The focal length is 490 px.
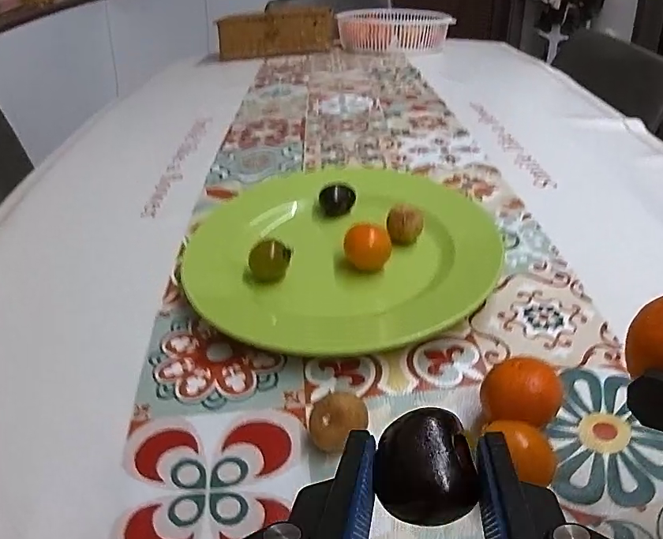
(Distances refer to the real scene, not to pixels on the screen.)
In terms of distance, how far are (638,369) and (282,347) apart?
17.2 cm

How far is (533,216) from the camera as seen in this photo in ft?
1.261

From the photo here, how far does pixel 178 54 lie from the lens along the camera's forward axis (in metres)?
1.848

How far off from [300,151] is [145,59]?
5.652ft

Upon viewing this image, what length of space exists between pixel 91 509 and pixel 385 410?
162 mm

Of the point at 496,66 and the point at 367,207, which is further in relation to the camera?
the point at 496,66

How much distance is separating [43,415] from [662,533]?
341 mm

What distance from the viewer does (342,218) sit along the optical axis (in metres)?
0.382

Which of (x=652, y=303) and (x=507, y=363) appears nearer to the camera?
(x=652, y=303)

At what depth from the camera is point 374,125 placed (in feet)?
1.897

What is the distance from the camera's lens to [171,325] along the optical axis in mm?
304

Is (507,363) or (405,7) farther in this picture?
(405,7)

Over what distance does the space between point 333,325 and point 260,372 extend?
0.049m

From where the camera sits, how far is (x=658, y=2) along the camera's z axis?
4.576 feet

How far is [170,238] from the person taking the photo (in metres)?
0.393

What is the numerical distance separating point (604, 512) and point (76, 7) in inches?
77.49

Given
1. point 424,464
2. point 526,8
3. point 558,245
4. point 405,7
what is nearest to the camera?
point 424,464

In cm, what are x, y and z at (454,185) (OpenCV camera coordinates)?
(11.1, -7.8, 43.3)

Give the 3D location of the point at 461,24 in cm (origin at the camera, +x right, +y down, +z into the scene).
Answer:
(61.1, -129.2, 223.8)

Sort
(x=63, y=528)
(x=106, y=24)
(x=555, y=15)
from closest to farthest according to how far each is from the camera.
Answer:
1. (x=63, y=528)
2. (x=106, y=24)
3. (x=555, y=15)

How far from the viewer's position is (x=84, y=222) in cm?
43.8

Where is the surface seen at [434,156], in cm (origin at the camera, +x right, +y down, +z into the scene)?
(10.4, -12.0, 49.2)

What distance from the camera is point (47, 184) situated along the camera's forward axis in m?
0.542
